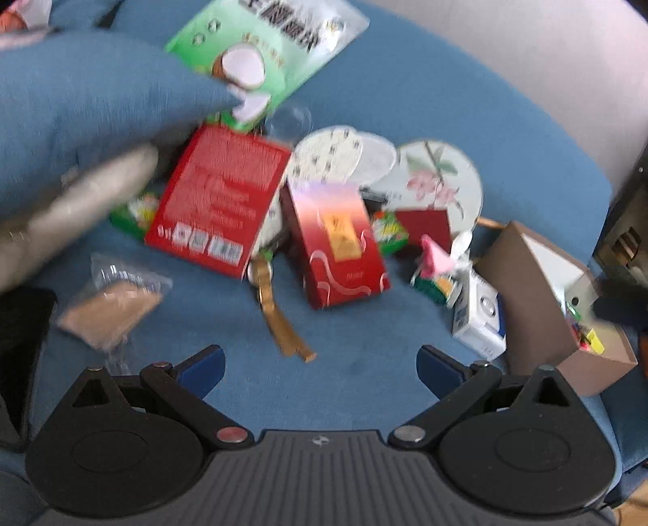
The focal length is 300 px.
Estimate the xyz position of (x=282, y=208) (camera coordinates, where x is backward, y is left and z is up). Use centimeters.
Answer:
(-31.1, 4.0, 7.1)

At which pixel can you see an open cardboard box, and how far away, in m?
(539,300), 0.322 m

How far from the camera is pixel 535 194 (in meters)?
0.422

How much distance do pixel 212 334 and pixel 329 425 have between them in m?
0.115

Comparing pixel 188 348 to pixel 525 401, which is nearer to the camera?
pixel 525 401

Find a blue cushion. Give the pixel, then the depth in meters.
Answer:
(89,105), 0.114 meters

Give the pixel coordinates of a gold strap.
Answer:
[280, 316]

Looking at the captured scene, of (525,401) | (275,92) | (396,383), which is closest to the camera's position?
(525,401)

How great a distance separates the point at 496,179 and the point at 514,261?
0.137 metres

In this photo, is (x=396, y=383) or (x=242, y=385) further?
(x=396, y=383)

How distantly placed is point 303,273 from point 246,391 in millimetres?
128

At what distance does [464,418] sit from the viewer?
68 millimetres

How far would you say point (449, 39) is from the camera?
1.126 feet

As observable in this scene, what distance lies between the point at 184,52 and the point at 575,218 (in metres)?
0.744

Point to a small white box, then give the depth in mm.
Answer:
(478, 320), 328 mm

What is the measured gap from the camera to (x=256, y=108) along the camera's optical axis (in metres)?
0.327

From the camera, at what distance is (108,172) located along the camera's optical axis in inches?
7.56

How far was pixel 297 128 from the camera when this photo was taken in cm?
30.5

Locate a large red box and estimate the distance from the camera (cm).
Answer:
(219, 198), 24.9 cm

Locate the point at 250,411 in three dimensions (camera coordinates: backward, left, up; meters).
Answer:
(-0.195, 0.050, -0.096)

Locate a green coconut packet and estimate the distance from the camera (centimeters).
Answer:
[267,61], 31.4 centimeters

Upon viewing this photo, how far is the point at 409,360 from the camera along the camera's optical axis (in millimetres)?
285

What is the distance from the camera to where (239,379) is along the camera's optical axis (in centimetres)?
20.9
